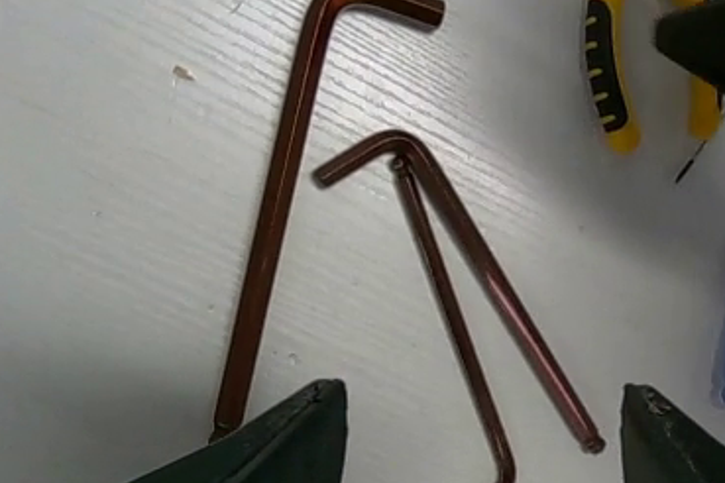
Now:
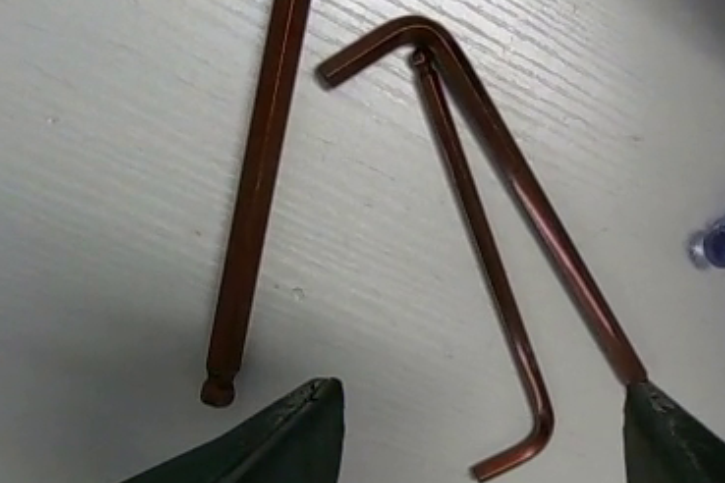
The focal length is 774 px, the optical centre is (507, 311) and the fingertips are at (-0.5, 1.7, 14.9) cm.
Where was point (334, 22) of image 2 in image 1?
[329, 135]
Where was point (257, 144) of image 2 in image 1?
[264, 232]
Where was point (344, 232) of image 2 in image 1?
[334, 307]
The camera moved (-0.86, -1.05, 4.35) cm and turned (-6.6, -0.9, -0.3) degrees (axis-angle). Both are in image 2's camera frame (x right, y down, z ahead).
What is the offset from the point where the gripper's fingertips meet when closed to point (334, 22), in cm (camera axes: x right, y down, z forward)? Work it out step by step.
Same point in image 1: (329, 135)
Lens distortion: small
Corrected for the turn = (329, 135) rotated by (6.6, 0.9, 0.3) degrees = (337, 38)
Parallax in y = 38 - 22 = 16 px
Pixels from centre = 38 - 311 = -273 px
Depth = (focal length * move down - pixels from centre * move ahead) / parallax = (774 * (-1.05) - (-273) * 4.35) / 16 = (-812.7 - (-1187.55)) / 16 = 374.85 / 16 = 23.4 cm
Right of the camera = (x - centre x) * depth / focal length = (334 - 507) * 23.4 / 774 = -5.2 cm
Down from the camera = (y - centre y) * depth / focal length = (22 - 311) * 23.4 / 774 = -8.7 cm
Offset = (right, down, depth) - fingertips = (-5.2, -8.7, 23.4) - (-0.5, 1.7, 14.9) = (-4.7, -10.4, 8.5) cm
Between the fingers? no
